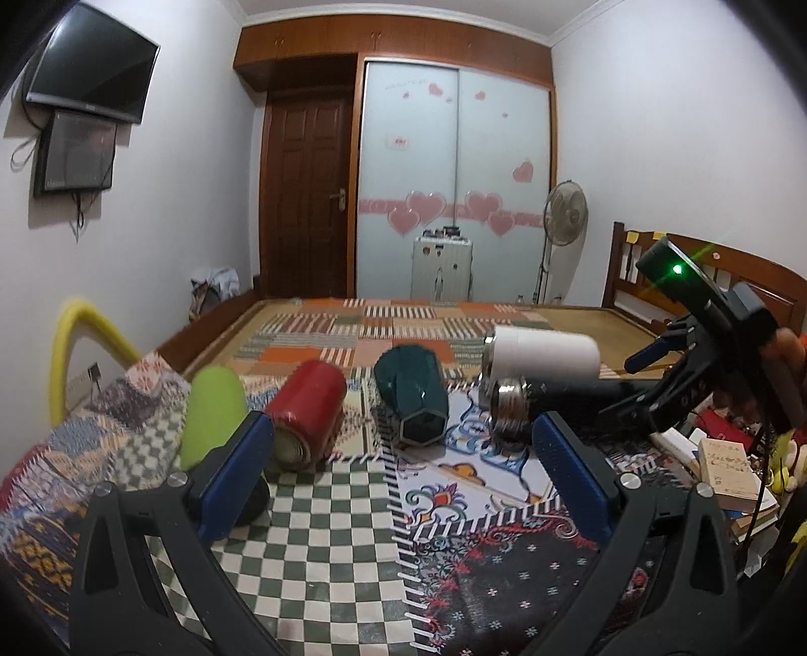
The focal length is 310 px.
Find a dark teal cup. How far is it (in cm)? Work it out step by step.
Position in the image: (414, 398)
Edge pixels: (384, 404), (445, 387)
Size in the image = sqrt((445 - 384)^2 + (404 - 387)^2) = 63 px
Real size ≈ 5.7 cm
Distance = focal length * real size / size in the image = 310 * 5.7 / 63 = 28.0 cm
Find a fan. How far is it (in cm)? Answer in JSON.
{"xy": [564, 212], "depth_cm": 161.9}
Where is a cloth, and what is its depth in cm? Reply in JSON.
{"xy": [328, 544], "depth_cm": 16.1}
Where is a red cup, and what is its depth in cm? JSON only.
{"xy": [305, 412], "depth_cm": 23.0}
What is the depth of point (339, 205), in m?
2.55
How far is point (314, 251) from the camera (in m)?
2.68
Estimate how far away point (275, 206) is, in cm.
250.6
